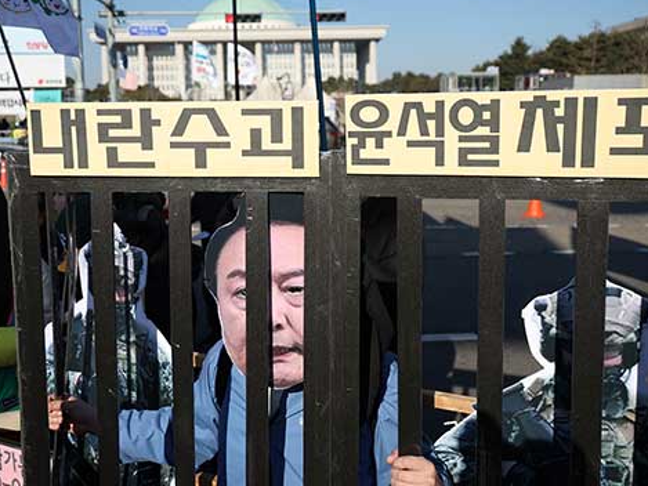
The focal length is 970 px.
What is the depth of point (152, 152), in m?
1.895
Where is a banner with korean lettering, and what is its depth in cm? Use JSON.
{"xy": [534, 133], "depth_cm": 173.4}
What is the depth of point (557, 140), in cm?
172.4
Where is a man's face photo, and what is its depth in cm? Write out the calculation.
Position in the image: (279, 300)
Edge pixels: (271, 225), (275, 387)
Span in the image = √((275 - 271)² + (387 - 225)²) = 162 px
True span ≈ 33.9 cm
Distance from the camera = focal length · true span / span in the image = 970 · 33.9 / 162 = 203.0 cm
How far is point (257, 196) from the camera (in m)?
1.855
